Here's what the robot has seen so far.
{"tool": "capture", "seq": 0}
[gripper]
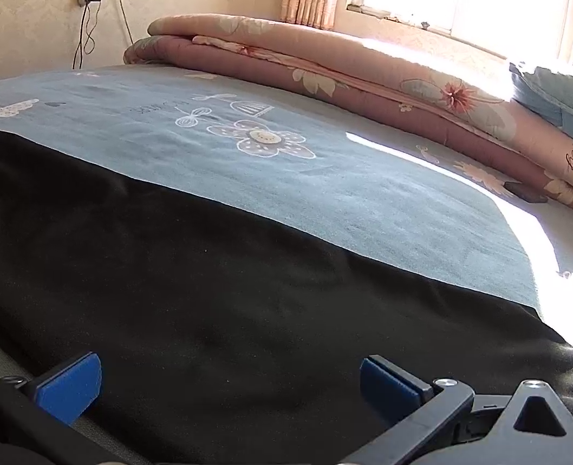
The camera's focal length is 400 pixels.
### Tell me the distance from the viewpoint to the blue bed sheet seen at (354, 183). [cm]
54.1 cm.

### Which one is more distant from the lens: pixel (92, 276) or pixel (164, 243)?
Pixel (164, 243).

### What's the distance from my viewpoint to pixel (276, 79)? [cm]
110.0 cm.

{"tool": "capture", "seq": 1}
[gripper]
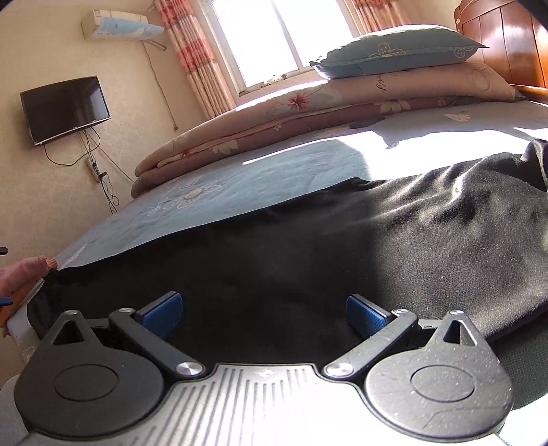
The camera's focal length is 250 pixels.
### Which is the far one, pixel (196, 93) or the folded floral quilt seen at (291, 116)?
Pixel (196, 93).

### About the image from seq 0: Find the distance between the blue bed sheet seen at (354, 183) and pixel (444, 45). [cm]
220.8 cm.

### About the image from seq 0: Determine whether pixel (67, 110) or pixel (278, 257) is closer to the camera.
Pixel (278, 257).

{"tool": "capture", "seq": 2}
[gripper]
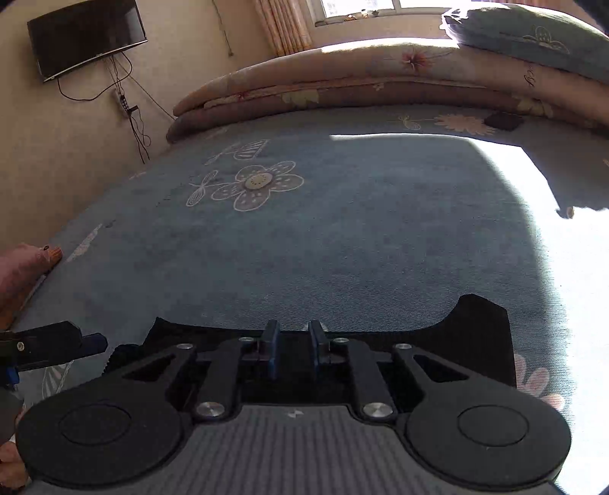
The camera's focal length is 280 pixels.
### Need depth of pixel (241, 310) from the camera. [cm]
27.5 cm.

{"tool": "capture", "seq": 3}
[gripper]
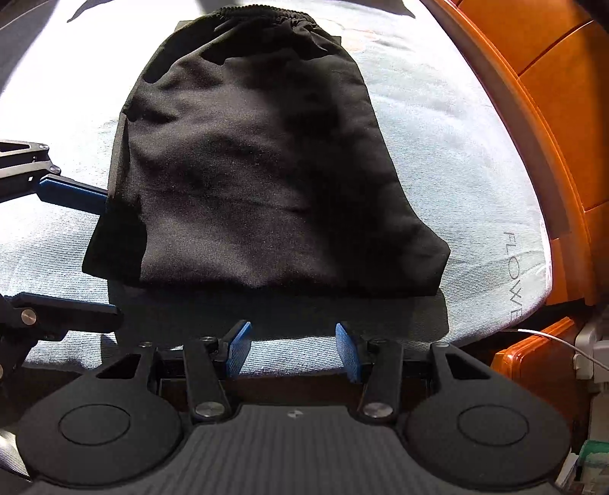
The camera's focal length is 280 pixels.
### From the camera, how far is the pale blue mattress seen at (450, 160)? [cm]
29.1 cm.

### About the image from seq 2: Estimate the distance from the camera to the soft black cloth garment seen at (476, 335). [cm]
16.9 cm.

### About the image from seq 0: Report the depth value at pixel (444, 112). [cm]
94.2 cm.

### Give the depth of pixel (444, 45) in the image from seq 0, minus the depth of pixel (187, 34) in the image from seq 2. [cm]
71.8 cm.

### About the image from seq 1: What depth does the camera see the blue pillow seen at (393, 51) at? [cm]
64.7 cm.

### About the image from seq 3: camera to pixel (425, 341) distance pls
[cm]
23.2 cm.

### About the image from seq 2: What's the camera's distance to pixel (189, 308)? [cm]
29.7 cm.

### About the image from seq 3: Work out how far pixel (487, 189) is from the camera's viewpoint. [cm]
29.6 cm.

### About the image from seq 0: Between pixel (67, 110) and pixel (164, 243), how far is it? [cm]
46.4 cm.

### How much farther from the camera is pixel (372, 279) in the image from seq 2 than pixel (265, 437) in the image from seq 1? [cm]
22.5 cm.

